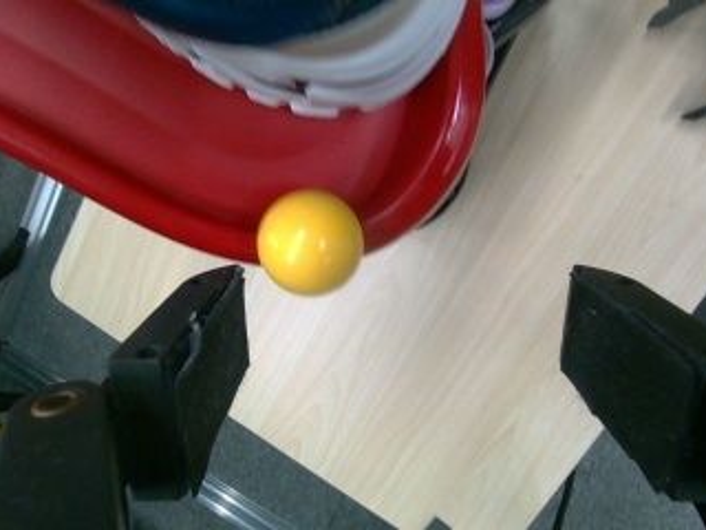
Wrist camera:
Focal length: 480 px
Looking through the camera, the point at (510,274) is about 46 cm away.
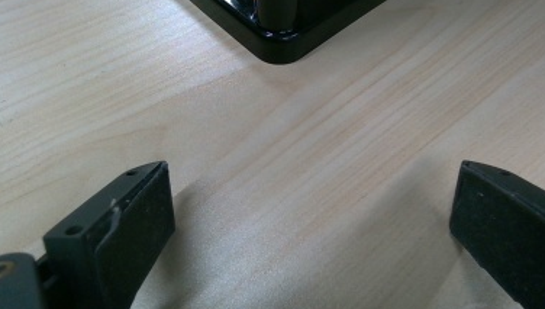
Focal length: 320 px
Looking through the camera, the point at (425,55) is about 13 cm away.
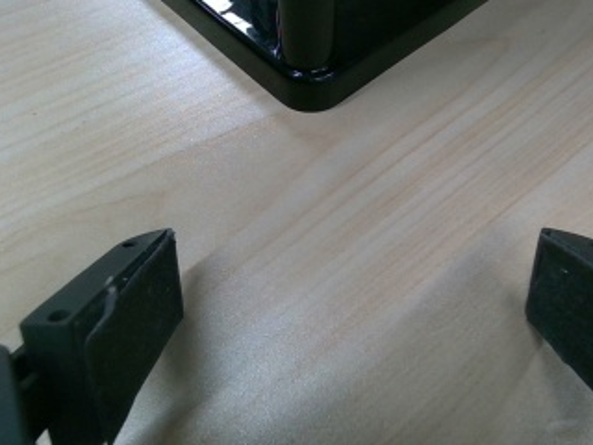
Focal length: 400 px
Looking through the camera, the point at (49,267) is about 11 cm away.
